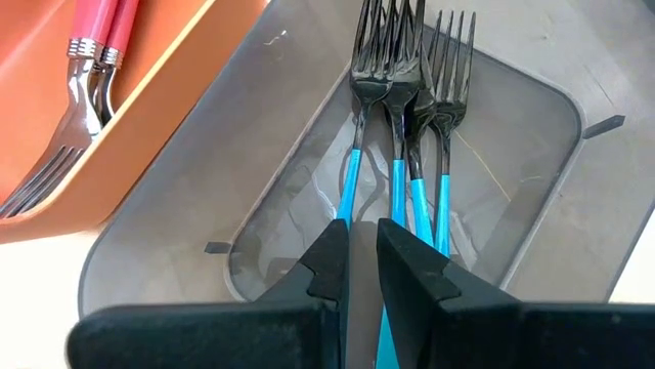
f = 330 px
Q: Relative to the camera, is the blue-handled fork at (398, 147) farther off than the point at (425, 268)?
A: Yep.
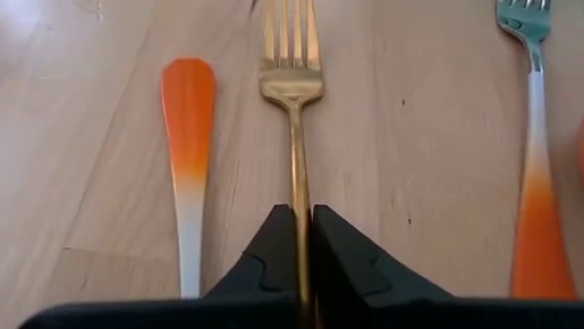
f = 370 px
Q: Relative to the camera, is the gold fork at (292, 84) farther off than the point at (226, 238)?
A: Yep.
